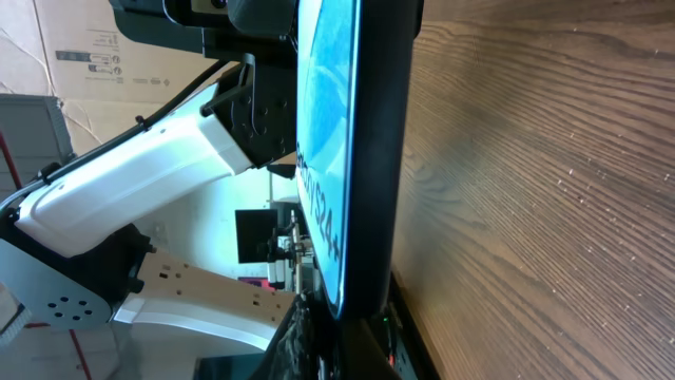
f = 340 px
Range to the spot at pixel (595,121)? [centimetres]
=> approximately 20.0 centimetres
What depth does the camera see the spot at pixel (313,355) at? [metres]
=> approximately 0.063 metres
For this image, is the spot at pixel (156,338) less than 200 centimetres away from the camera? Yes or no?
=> no
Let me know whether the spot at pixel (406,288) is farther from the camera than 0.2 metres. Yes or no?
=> yes
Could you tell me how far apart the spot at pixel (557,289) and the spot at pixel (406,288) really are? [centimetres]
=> approximately 27.3 centimetres
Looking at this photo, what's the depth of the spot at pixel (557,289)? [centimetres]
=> approximately 22.7 centimetres
